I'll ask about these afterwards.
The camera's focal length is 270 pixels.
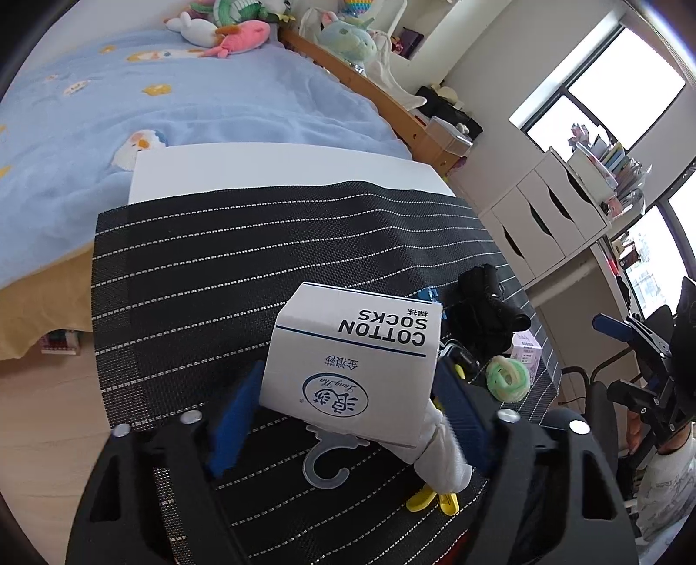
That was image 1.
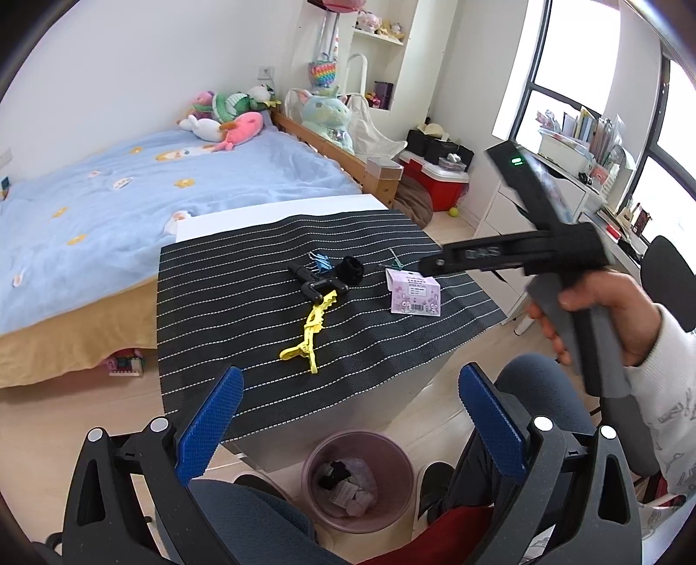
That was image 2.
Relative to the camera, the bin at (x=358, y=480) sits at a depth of 52.5 cm.
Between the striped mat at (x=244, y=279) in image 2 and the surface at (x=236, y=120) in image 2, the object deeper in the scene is the surface at (x=236, y=120) in image 2.
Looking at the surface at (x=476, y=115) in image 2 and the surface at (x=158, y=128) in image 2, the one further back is the surface at (x=476, y=115) in image 2.
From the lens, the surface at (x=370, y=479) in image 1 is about 12.0 cm away.
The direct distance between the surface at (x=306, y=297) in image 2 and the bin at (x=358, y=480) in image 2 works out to 50.5 cm.
